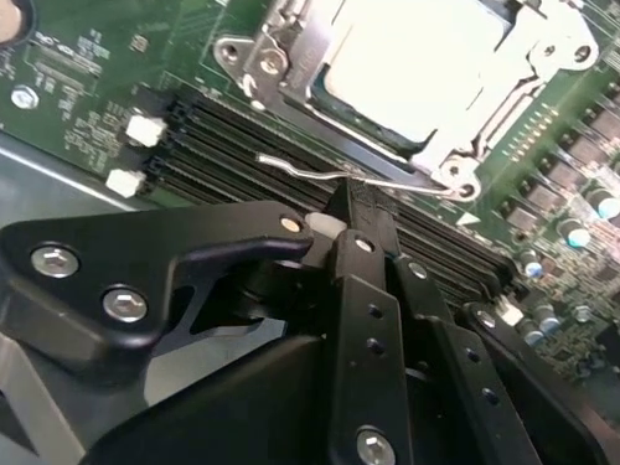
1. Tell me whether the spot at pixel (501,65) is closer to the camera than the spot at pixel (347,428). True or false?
false
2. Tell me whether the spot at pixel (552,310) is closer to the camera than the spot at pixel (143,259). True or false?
false
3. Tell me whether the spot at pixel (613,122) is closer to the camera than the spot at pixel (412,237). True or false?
true
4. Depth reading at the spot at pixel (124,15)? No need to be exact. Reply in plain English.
Approximately 6 in.
